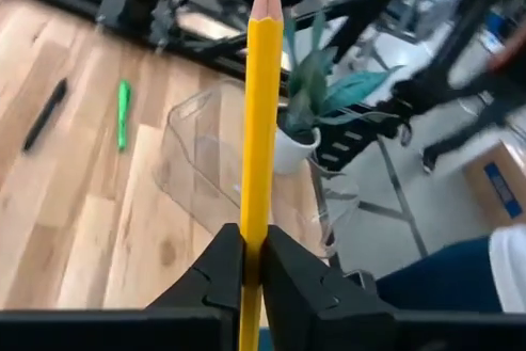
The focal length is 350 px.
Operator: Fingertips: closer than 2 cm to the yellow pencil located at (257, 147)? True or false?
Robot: false
